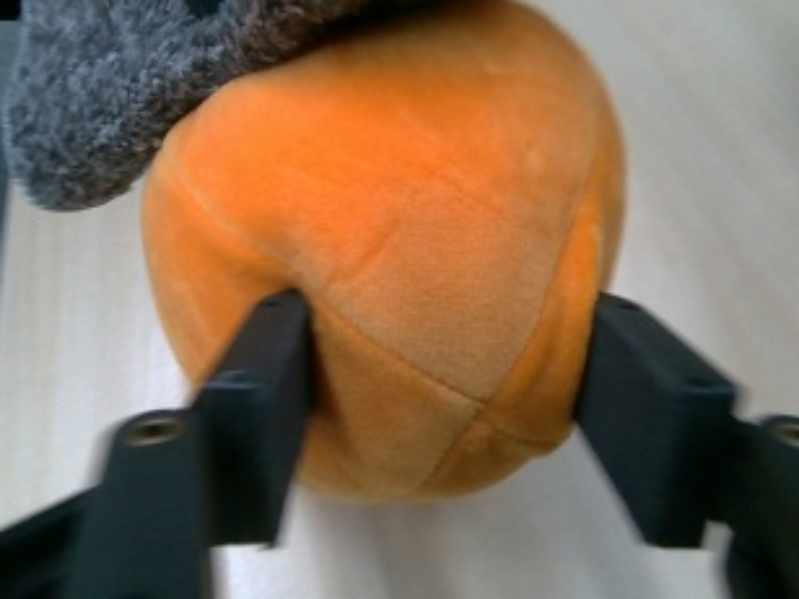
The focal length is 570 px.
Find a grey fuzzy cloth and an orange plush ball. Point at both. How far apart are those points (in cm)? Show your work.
Grey fuzzy cloth: at (125, 60), depth: about 12.7 cm
Orange plush ball: at (387, 177), depth: about 8.3 cm
Difference across the image: about 6.9 cm
Depth difference = 12.7 - 8.3 = 4.4 cm
Distance = sqrt(difference across the image^2 + depth difference^2) = sqrt(6.9^2 + 4.4^2) = 8.2 cm
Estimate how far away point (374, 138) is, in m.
0.08
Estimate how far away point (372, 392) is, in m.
0.09
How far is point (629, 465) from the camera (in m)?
0.08
